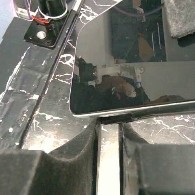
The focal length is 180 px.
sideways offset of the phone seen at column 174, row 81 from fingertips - Right by 29 millimetres.
